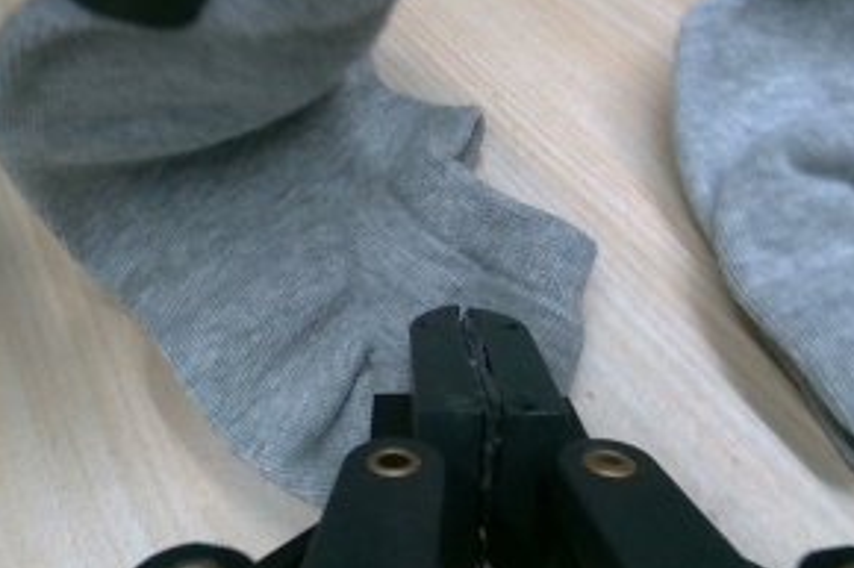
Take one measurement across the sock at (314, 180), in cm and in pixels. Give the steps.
Real span: about 7.7 cm
Endpoints: (130, 304), (426, 106)
Span in the image = sqrt((426 - 130)^2 + (304 - 106)^2) = 356 px
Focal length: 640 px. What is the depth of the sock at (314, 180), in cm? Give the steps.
Distance from the camera = focal length * real span / span in the image = 640 * 7.7 / 356 = 13.8 cm
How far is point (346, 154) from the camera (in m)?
0.139
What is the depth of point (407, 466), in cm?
6.7
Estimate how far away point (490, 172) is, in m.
0.140
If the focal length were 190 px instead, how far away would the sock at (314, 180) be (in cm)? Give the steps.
Distance from the camera = focal length * real span / span in the image = 190 * 7.7 / 356 = 4.1 cm
